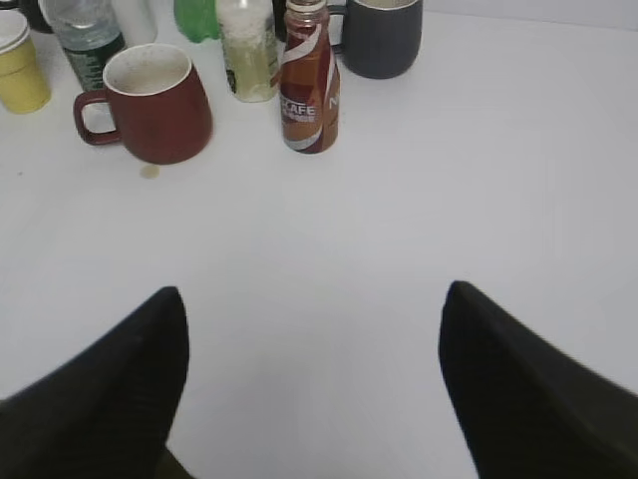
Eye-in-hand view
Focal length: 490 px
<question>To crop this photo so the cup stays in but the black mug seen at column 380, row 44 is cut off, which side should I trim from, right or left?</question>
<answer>Right.</answer>
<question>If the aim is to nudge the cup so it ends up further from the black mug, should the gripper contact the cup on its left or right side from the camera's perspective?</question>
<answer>Right.</answer>
